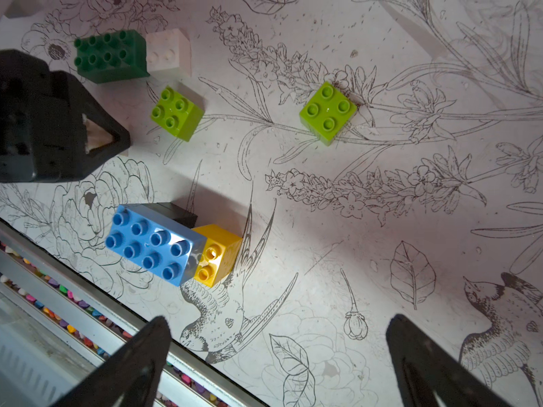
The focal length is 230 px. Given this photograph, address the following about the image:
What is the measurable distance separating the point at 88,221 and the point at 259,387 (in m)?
0.228

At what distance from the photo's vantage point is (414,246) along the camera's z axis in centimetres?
17.9

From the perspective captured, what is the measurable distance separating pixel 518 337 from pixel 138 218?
28.7cm

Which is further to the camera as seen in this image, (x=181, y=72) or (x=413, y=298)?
(x=181, y=72)

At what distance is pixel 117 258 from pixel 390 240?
0.848 ft

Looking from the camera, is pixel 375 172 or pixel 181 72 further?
pixel 181 72

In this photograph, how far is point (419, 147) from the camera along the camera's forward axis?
0.177 metres

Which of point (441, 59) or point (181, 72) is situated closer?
point (441, 59)

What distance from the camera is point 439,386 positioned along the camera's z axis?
0.067 m

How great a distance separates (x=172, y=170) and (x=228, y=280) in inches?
4.38

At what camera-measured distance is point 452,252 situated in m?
0.174

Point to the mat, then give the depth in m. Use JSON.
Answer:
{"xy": [380, 246], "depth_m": 0.185}

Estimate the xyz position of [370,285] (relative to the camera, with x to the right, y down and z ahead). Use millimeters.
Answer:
(81, 63, 187)

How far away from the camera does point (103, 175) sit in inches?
9.41

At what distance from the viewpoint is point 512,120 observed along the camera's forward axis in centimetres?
16.4

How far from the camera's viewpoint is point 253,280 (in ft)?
0.681

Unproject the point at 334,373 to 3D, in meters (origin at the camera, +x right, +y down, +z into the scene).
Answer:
(0.053, 0.134, 0.194)

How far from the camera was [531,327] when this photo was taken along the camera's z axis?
0.164 meters
